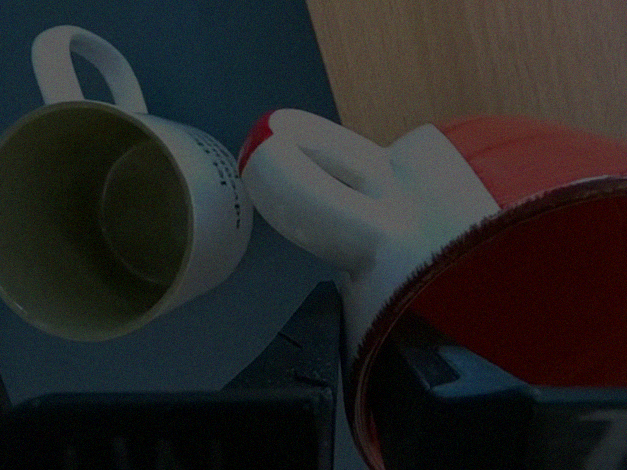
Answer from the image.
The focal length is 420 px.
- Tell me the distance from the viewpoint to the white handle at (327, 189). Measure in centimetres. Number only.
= 8.6
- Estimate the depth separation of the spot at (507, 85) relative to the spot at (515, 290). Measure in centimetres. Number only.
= 6.2
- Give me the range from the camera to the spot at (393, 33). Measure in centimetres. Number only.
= 18.9
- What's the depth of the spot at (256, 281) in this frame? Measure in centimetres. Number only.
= 25.8
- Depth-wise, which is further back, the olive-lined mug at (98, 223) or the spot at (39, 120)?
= olive-lined mug at (98, 223)
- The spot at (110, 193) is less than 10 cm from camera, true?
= nope
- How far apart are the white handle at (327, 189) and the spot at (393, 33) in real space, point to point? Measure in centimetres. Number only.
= 13.5
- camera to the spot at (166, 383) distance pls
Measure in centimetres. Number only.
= 27.3
